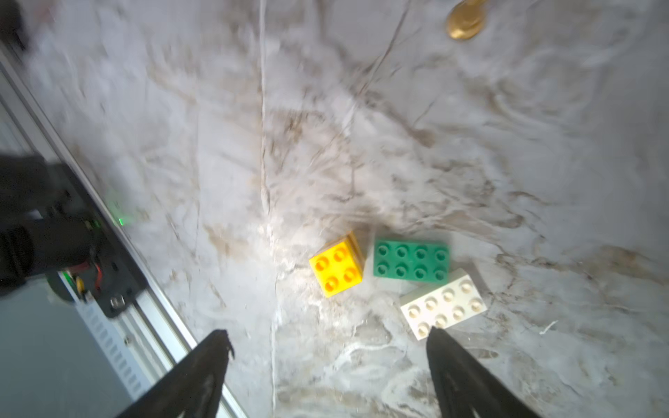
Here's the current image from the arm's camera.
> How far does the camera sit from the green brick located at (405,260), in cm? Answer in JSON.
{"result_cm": 20.8}
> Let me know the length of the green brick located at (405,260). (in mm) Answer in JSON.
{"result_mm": 63}
